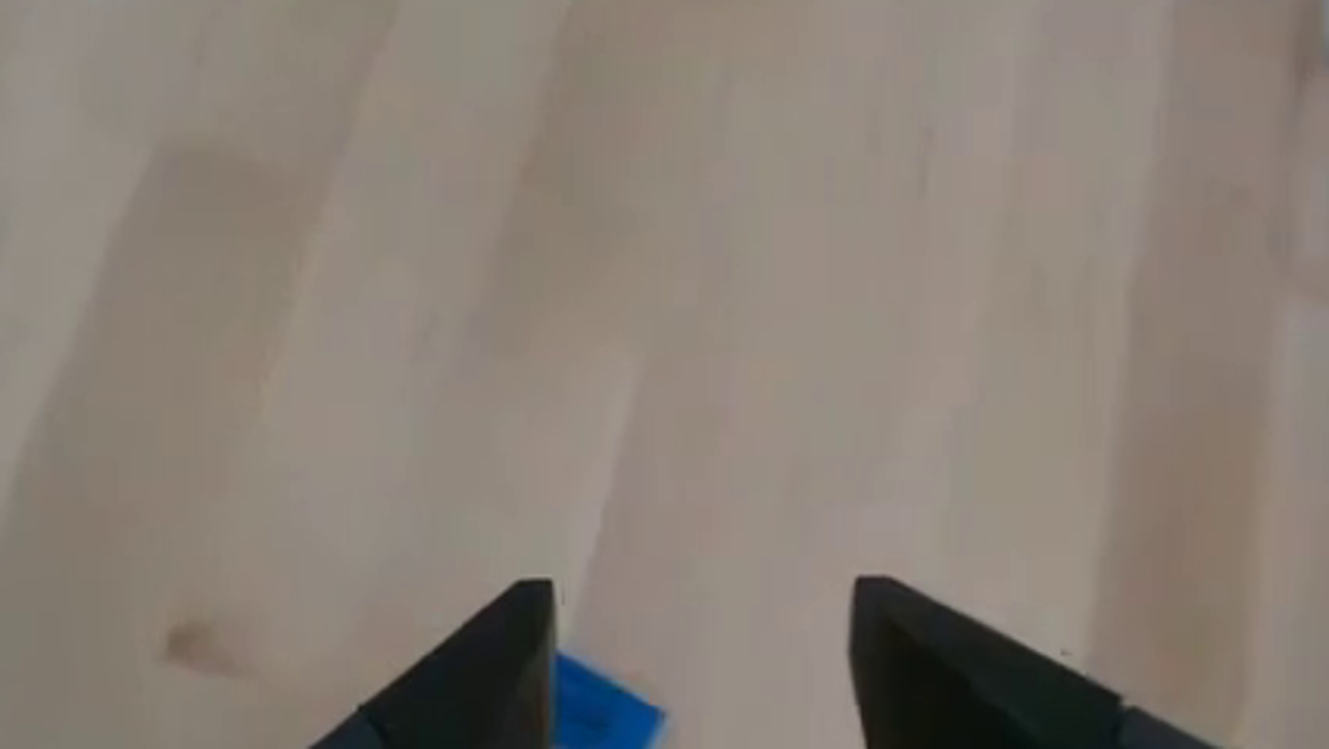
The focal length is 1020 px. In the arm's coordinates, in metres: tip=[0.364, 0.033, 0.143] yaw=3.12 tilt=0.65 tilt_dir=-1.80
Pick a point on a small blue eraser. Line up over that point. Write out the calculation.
Small blue eraser: pixel (609, 709)
Where the gripper would land: (559, 701)
Offset right in the picture ≈ 0.012 m
Offset up in the picture ≈ -0.002 m
Picture right, in the arm's axes = (cos(yaw), sin(yaw)) = (cos(3.12), sin(3.12)) = (-1.000, 0.022)
Picture up, in the arm's axes = (-sin(yaw), cos(yaw)) = (-0.022, -1.000)
Move = offset right × picture right + offset up × picture up = 0.012 × (-1.000, 0.022) + (-0.002) × (-0.022, -1.000) = (-0.012, 0.002) m
Target = tip + move = (0.364, 0.033) + (-0.012, 0.002) = (0.352, 0.035) m
Distance to move = √((-0.012)² + 0.002²) = 0.012 m
Lined up to begin with (within 0.02 m)? 0.012 < 0.02, so yes
